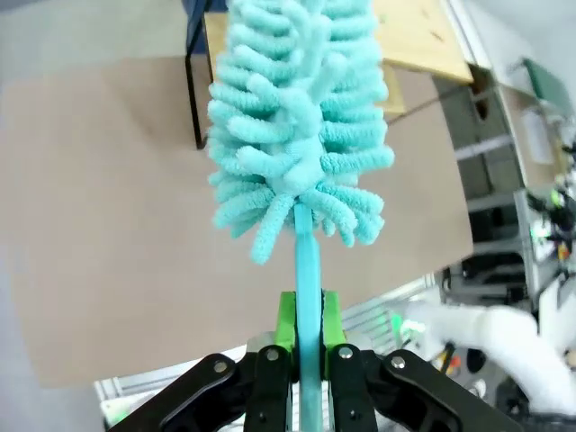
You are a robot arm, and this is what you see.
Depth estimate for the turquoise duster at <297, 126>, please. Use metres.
0.109
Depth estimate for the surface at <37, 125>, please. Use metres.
0.465
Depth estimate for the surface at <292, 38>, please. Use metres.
0.109
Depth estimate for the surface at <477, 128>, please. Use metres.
2.803
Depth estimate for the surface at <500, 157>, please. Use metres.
2.749
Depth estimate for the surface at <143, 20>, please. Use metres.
1.353
